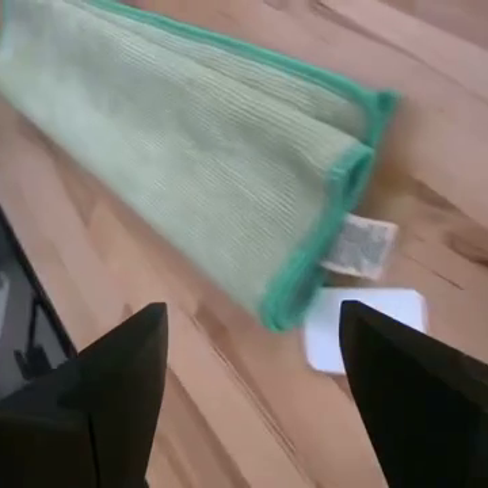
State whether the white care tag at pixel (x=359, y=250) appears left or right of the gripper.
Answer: From what I can see, right.
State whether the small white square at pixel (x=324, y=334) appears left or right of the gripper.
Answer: From what I can see, right.
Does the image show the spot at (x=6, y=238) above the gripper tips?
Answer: Yes.
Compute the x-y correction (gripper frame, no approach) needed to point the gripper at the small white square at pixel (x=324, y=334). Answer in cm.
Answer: Shift 3.7 centimeters to the right and 4.8 centimeters down.
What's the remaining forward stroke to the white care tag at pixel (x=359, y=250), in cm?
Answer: It's 7.0 centimeters.
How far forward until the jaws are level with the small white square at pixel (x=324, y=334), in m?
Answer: Approx. 0.071 meters.
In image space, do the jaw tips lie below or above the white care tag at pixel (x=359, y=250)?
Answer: The jaw tips appear below the white care tag at pixel (x=359, y=250) in the picture.
